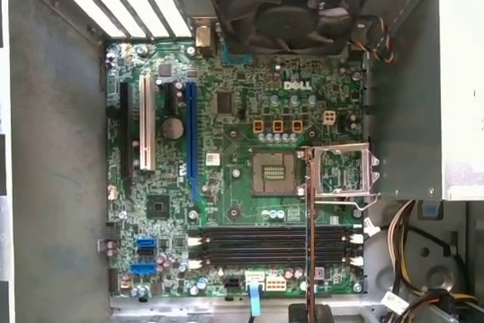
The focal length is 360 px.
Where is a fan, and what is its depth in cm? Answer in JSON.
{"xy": [263, 22], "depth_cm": 23.8}
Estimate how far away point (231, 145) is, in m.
0.340
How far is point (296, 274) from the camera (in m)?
0.332
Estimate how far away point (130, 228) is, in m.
0.338
